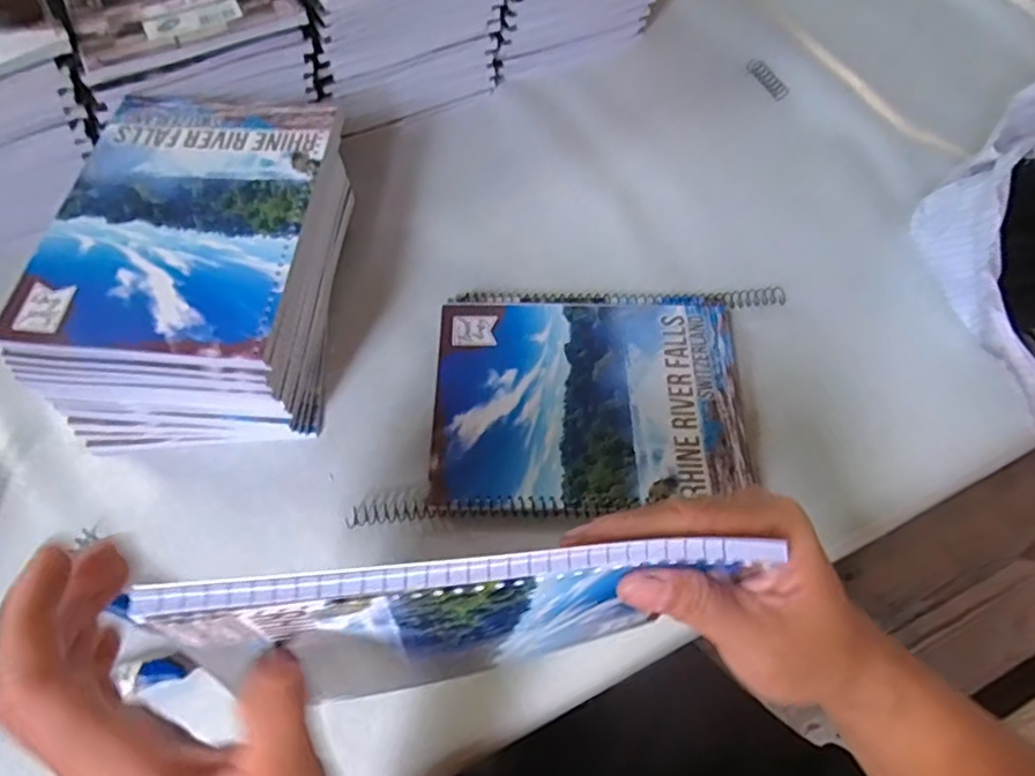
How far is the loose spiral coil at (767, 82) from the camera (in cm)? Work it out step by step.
Edge pixels: (749, 60), (785, 97)
True size ≈ 4.6 cm
Size in the image = sqrt((785 - 749)^2 + (97 - 60)^2) = 52 px
Focal length ≈ 650 px
Depth = focal length * true size / size in the image = 650 * 4.6 / 52 = 57.5 cm
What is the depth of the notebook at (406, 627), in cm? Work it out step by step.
Edge pixels: (111, 614), (786, 554)
True size ≈ 26.0 cm
Size in the image = sqrt((786 - 111)^2 + (614 - 554)^2) = 678 px
Depth = focal length * true size / size in the image = 650 * 26.0 / 678 = 24.9 cm
